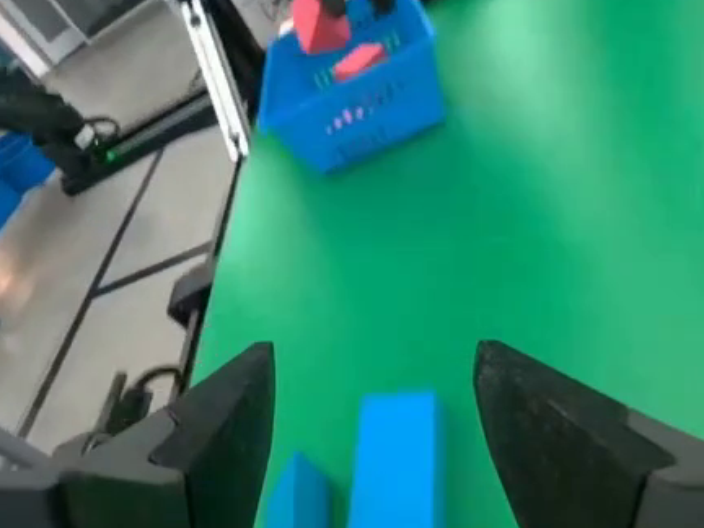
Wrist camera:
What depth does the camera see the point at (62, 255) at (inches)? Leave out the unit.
105.8
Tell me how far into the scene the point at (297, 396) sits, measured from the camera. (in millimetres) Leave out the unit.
237
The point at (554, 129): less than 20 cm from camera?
no
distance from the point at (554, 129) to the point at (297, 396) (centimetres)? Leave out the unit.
18.7
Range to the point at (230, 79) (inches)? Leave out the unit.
18.0
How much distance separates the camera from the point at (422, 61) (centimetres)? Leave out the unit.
29.1
